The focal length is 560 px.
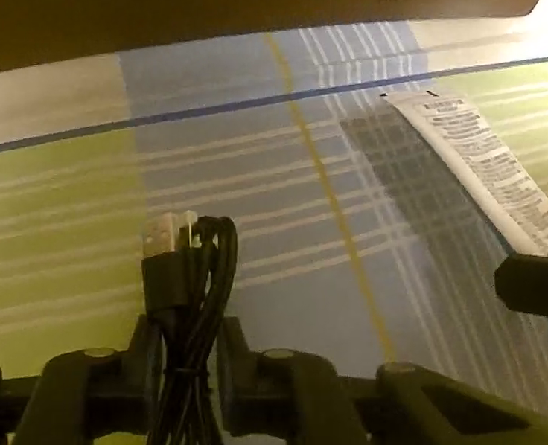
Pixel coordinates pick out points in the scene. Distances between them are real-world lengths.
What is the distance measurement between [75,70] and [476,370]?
0.674 feet

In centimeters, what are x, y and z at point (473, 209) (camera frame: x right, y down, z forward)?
(8.6, -0.5, 22.8)

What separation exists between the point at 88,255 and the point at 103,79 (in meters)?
0.080

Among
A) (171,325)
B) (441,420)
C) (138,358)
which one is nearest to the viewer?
(441,420)

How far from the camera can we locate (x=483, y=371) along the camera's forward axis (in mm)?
197

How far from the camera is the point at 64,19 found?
0.660 ft

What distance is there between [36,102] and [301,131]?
0.366 ft

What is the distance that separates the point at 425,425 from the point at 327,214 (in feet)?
0.467

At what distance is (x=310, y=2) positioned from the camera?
0.238 m

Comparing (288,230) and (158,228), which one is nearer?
(158,228)

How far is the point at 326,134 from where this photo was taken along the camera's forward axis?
0.231m

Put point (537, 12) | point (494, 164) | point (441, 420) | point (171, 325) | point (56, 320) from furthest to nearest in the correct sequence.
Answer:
point (537, 12) > point (494, 164) > point (56, 320) > point (171, 325) > point (441, 420)

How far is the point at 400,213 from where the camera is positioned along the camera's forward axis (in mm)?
221

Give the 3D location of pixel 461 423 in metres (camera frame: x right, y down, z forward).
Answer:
(0.031, 0.032, 0.082)

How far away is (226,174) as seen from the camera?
0.215 metres

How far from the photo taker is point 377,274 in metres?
0.208

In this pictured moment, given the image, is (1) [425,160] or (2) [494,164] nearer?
(2) [494,164]

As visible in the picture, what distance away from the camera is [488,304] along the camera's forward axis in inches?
8.28

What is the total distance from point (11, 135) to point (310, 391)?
171mm

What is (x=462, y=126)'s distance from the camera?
0.207 meters

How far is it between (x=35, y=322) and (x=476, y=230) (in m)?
0.176

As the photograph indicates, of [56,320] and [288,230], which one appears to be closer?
[56,320]

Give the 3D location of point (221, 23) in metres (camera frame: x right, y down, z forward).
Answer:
(-0.022, -0.088, 0.234)
